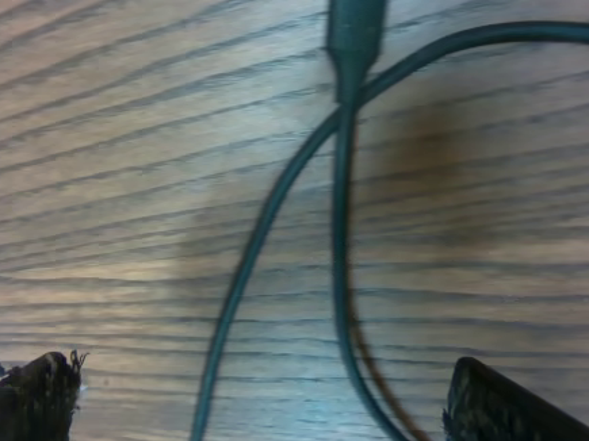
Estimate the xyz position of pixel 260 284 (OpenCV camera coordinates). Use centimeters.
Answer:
(-1.1, 2.0, 13.7)

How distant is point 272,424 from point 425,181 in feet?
0.32

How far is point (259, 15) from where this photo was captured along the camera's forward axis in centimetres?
11.6

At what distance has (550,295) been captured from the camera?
0.12 m

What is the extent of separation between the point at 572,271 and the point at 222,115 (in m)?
0.10

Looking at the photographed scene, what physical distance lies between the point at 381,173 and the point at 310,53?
3.8cm

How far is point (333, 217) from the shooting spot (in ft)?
0.42

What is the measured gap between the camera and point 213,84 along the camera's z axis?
4.84 inches

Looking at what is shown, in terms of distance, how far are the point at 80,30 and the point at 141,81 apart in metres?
0.02

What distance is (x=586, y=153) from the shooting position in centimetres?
11.5

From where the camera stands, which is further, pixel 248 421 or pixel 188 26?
pixel 248 421

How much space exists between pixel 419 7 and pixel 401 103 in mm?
24

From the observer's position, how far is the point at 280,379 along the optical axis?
0.15m

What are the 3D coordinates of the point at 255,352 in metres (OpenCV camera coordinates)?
(-0.013, 0.044, 0.144)

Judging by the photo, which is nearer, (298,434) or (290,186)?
(290,186)

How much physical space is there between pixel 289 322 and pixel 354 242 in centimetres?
3.4

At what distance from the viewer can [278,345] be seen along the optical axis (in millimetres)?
143

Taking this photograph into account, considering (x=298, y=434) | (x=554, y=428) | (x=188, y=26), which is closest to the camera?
(x=554, y=428)

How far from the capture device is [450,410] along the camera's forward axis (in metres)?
0.10

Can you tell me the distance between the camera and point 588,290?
0.12 meters

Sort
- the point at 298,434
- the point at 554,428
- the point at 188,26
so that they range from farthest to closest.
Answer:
the point at 298,434, the point at 188,26, the point at 554,428

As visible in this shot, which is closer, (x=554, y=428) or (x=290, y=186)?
(x=554, y=428)

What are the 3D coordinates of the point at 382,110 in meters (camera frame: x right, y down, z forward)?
(0.023, -0.030, 0.119)
